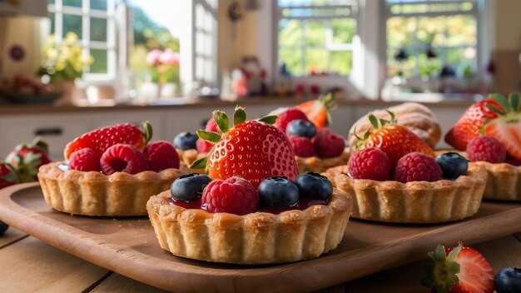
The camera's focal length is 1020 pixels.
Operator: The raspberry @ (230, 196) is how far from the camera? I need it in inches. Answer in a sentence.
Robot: The raspberry @ (230, 196) is at a depth of 16.1 inches.
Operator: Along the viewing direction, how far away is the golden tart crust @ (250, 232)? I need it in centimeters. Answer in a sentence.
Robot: The golden tart crust @ (250, 232) lies at roughly 40.2 centimeters from the camera.
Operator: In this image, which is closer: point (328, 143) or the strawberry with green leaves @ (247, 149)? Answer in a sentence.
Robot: Of point (328, 143) and the strawberry with green leaves @ (247, 149), the one in front from the camera's view is the strawberry with green leaves @ (247, 149).
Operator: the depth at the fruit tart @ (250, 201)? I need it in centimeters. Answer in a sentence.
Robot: The fruit tart @ (250, 201) lies at roughly 41.0 centimeters from the camera.
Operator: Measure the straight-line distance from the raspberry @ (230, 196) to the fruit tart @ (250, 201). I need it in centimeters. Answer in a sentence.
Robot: The raspberry @ (230, 196) and the fruit tart @ (250, 201) are 0.8 centimeters apart.
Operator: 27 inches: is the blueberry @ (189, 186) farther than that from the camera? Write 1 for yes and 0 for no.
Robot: 0
